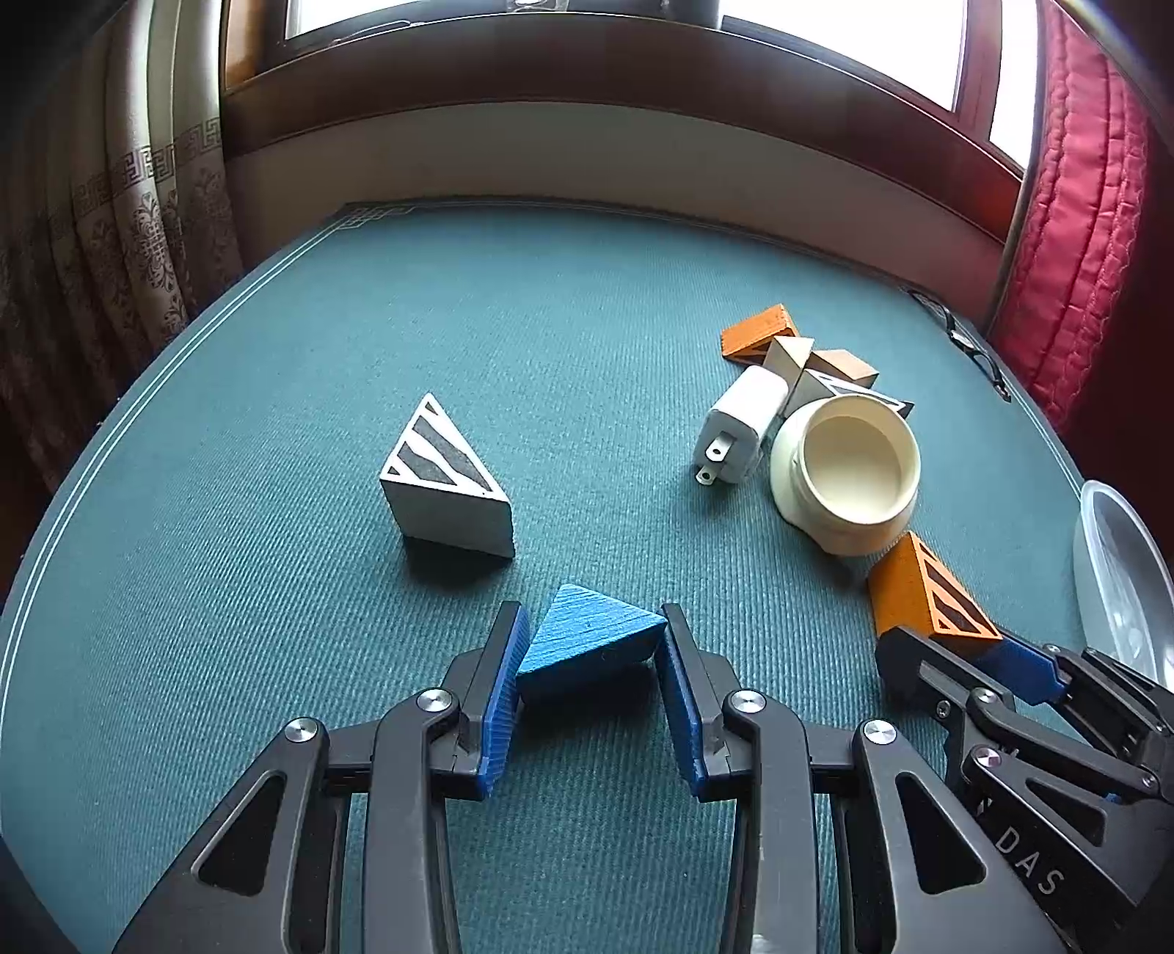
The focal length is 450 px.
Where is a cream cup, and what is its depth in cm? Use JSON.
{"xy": [845, 459], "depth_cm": 15.0}
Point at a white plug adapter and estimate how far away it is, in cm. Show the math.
Position in the image: (727, 452)
Edges: (706, 414), (763, 440)
Size in pixels = √((763 − 706)² + (440 − 414)²) = 63 px
Actual size ≈ 2.2 cm
Distance from the camera = focal length × actual size ÷ size in pixels = 450 × 2.2 ÷ 63 = 15.7 cm
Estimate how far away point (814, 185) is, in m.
0.36
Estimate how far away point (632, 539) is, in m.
0.15
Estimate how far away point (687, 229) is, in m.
0.38
